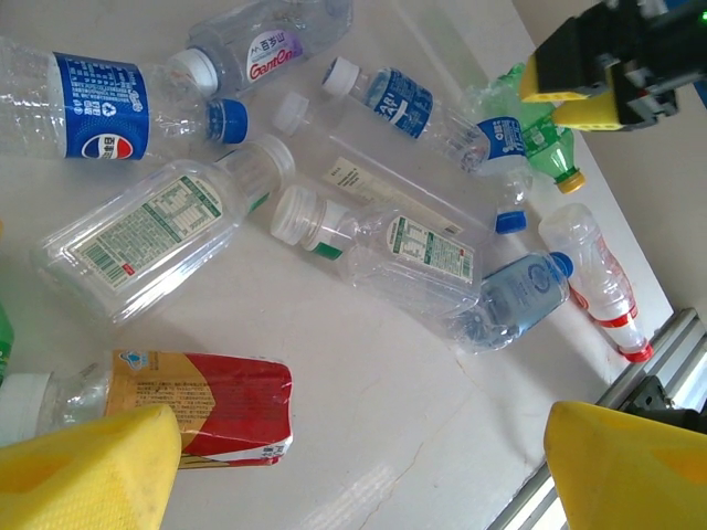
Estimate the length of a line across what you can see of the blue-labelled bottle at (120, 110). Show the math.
True span ~ 5.4 cm
Edges: (116, 158), (125, 63)
Span in the image = sqrt((125 - 116)**2 + (158 - 63)**2) = 95 px
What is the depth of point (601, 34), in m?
0.321
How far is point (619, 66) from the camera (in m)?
0.330
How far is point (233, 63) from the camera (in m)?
0.299
